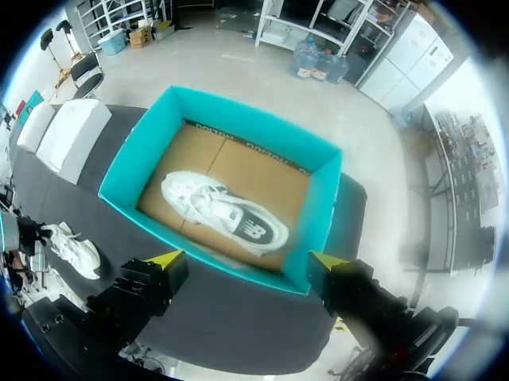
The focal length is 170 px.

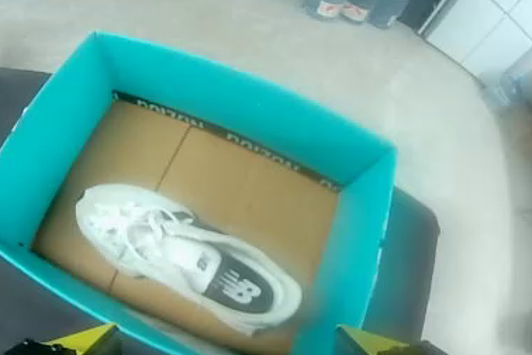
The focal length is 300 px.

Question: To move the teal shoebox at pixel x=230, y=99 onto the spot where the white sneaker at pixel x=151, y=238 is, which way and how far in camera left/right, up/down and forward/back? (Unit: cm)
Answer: 8.3 centimeters to the left, 17.0 centimeters down and 4.1 centimeters back.

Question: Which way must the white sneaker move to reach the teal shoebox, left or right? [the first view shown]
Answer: Right.

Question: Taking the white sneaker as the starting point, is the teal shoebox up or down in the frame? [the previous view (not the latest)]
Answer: Up.

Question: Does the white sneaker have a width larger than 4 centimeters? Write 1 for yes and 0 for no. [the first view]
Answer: 1

